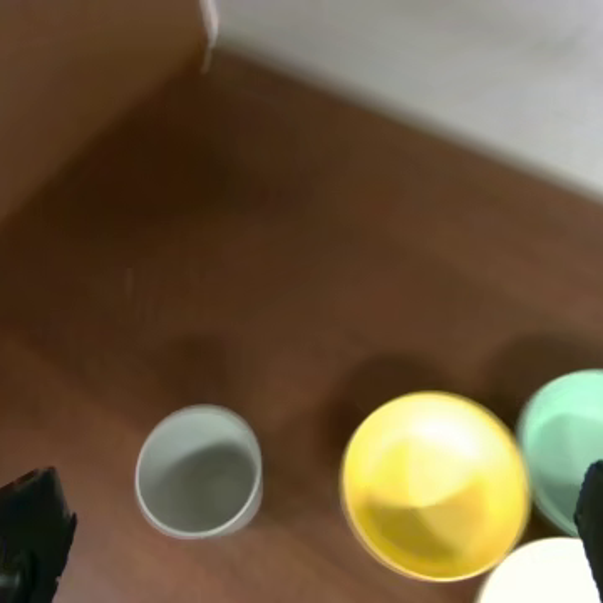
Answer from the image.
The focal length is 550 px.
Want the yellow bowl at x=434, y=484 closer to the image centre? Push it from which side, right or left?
Right.
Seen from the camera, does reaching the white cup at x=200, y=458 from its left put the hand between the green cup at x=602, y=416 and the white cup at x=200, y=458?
No.
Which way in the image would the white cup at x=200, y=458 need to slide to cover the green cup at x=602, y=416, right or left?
Right.
